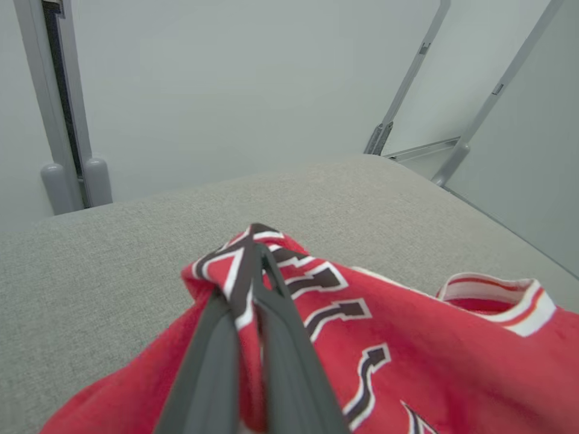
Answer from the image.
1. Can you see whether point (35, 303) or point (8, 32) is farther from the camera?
It would be point (8, 32).
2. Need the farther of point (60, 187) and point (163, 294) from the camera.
I think point (60, 187).
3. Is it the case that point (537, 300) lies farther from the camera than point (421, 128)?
no
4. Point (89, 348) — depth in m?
About 0.171 meters.
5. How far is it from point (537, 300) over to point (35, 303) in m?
Looks like 0.325 meters.
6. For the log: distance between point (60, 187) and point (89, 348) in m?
0.465 meters or so.
